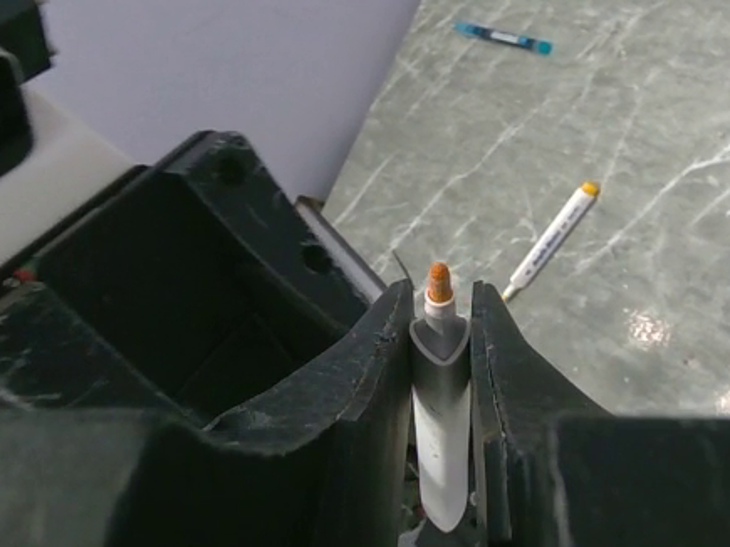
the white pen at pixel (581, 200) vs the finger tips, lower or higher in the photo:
higher
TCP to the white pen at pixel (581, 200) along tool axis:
0.226 metres
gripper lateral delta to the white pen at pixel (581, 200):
right 0.084 metres
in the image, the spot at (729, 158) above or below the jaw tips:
above
